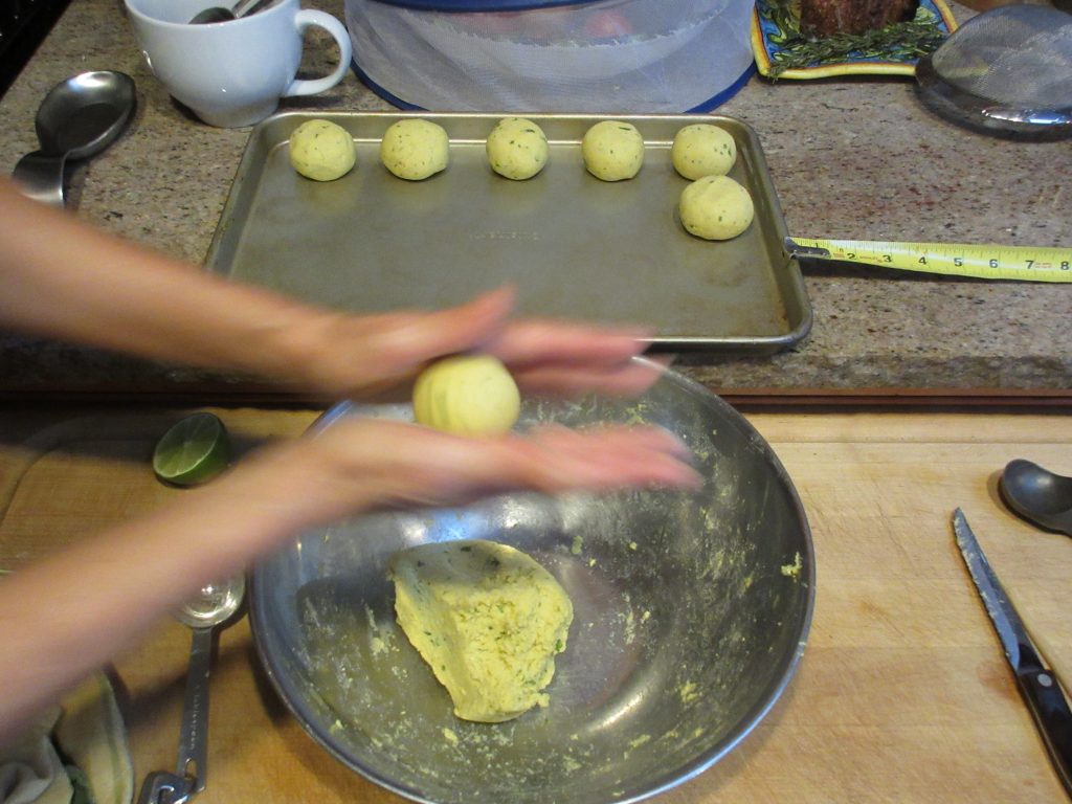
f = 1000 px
the lump of dough in bowl at [483, 623]_width ... 109 mm.
the dough ball in hand at [466, 396] width estimate ... 52 mm.
the metal baking tray long side ... 415 mm.
